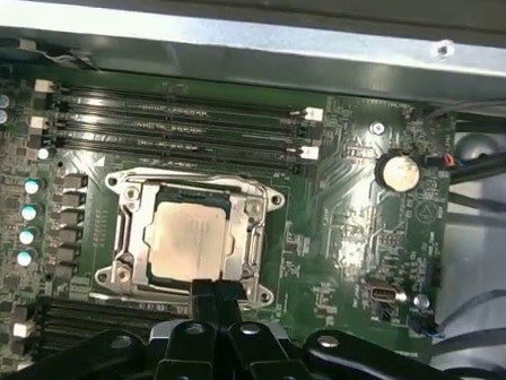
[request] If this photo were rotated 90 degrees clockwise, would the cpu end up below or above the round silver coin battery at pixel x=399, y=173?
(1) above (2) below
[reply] 1
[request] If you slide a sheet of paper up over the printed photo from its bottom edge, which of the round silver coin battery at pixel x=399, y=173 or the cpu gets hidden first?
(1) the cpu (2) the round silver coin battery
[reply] 1
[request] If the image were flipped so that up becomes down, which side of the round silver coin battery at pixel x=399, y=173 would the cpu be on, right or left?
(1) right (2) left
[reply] 2
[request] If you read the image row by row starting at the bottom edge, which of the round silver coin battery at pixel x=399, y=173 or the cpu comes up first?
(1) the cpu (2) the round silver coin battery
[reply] 1
